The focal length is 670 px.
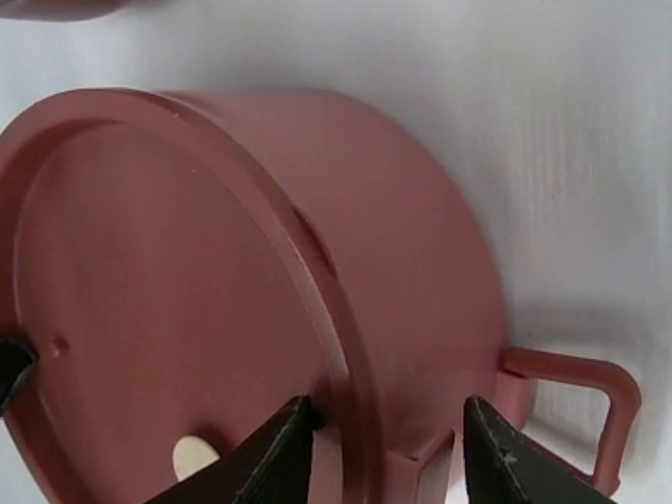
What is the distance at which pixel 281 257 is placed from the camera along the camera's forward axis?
13.1 centimetres

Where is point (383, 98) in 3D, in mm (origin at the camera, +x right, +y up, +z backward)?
(14, 42, -190)

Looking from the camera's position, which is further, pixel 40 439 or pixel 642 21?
pixel 40 439

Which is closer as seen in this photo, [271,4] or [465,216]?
[465,216]

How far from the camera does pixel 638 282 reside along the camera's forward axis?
6.09 inches

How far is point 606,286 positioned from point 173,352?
0.359 feet

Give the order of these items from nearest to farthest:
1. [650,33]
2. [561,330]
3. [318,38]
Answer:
1. [650,33]
2. [561,330]
3. [318,38]

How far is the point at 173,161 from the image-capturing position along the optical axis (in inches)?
6.14

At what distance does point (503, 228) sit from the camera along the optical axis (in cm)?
17.5

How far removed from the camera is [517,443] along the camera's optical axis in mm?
109

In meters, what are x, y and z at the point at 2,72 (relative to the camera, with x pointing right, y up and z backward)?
(-0.141, 0.075, -0.307)

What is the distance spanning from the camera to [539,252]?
17.0 centimetres

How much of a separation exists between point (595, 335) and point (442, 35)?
8.7 cm

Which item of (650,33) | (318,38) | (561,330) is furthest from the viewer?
(318,38)

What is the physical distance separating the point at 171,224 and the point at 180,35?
9.9 cm

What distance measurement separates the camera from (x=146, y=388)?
0.18m

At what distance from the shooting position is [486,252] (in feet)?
0.57

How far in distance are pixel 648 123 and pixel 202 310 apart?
0.11 m

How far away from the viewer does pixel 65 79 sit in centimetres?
28.0

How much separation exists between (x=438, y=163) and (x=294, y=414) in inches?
3.32

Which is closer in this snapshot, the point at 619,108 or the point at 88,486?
the point at 619,108

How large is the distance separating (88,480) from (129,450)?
0.03 meters

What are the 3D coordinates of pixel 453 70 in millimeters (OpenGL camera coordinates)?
(31, 47, -176)
